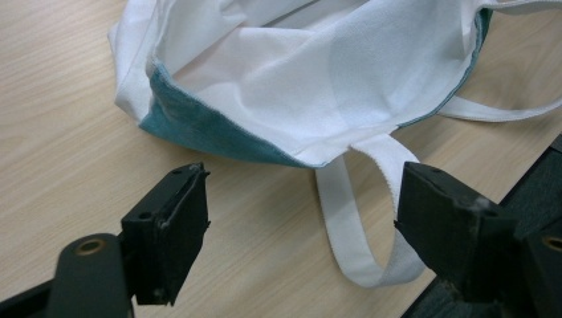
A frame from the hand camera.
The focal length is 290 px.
The spot at pixel (412, 170) and the spot at pixel (285, 21): which is further from the camera?
The spot at pixel (285, 21) is the more distant one.
the spot at pixel (411, 183) or the spot at pixel (161, 228) nearer to camera
Pretty sure it's the spot at pixel (161, 228).
What depth would a depth sensor at the camera report for the spot at pixel (20, 96)?
Depth: 21.5 centimeters.
How far is the spot at pixel (521, 107) away from the spot at pixel (506, 298)?
Estimated: 24.5 centimeters.
